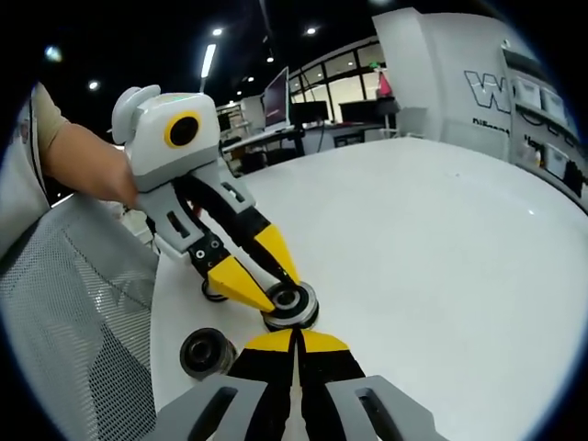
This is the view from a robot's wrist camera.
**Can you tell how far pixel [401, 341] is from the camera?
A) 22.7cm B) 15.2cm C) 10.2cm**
C

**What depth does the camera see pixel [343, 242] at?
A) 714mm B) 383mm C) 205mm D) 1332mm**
C

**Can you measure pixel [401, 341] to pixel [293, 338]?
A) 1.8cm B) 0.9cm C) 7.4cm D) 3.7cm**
C

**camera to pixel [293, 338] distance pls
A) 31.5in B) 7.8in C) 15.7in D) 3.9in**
D

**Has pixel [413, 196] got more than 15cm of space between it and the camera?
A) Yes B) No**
A

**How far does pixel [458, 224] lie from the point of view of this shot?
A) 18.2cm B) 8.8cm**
A

